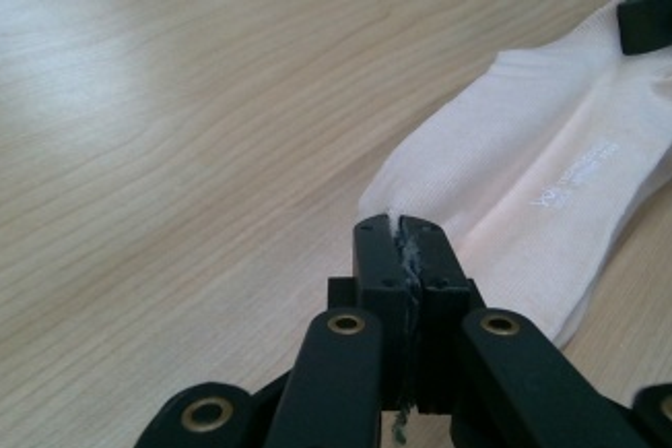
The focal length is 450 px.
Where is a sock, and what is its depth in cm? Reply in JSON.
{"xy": [530, 166], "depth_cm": 17.4}
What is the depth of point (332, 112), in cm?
20.8
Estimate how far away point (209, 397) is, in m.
0.062
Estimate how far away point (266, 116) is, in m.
0.200
